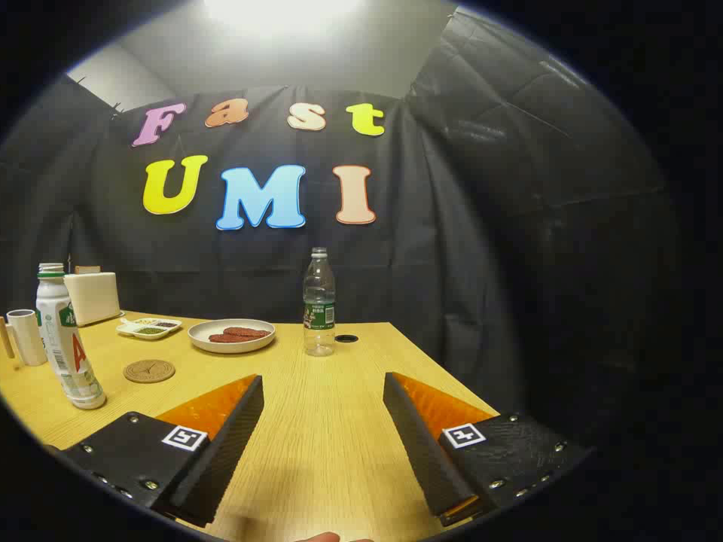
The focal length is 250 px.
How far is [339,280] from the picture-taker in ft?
2.852

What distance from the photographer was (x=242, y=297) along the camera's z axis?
0.808 m

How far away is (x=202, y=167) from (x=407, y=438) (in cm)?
111.1

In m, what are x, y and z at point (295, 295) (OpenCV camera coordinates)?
(-0.230, 0.099, 0.841)

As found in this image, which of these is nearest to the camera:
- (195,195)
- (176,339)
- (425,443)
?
(425,443)

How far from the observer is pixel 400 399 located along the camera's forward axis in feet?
0.363

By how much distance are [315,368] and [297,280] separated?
51.8 centimetres

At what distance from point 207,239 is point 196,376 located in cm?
67.8

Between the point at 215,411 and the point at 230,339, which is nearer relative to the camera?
the point at 215,411

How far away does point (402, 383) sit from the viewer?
0.417 ft

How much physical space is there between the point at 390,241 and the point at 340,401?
732 millimetres

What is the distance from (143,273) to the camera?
0.714 m

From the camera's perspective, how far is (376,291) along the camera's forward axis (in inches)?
35.08

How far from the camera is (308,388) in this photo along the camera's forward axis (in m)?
0.297

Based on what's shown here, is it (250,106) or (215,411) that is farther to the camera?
(250,106)

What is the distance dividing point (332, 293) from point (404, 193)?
66.9cm

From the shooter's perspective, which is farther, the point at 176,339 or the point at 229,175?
the point at 229,175

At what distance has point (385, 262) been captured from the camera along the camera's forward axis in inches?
35.61

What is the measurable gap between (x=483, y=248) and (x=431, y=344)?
43.5 centimetres

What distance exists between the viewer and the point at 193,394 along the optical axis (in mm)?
228

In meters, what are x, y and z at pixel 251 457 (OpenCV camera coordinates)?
(-0.090, 0.193, 0.141)

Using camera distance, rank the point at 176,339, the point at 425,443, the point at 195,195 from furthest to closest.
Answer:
the point at 195,195 > the point at 176,339 > the point at 425,443

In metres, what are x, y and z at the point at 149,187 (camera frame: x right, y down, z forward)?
(-0.886, -0.440, 0.708)
